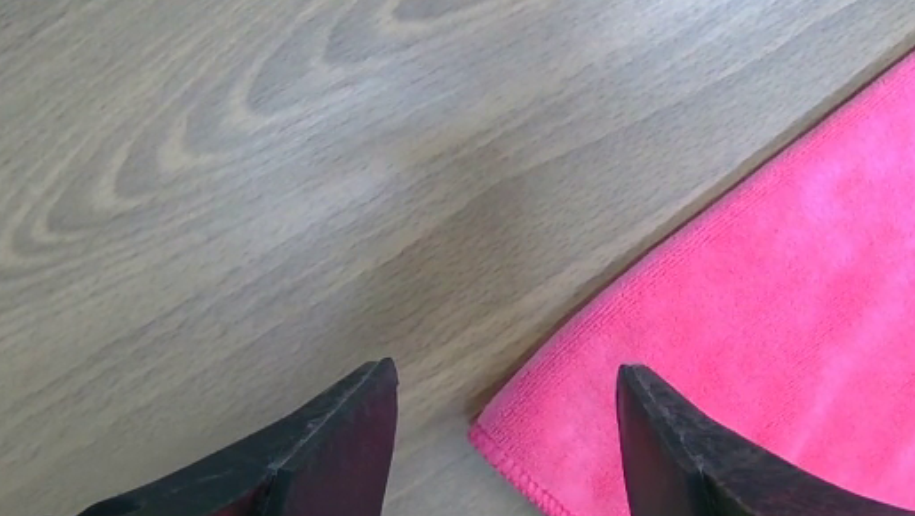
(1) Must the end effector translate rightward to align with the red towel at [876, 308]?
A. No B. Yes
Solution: B
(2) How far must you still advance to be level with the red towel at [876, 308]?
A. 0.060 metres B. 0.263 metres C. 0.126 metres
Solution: A
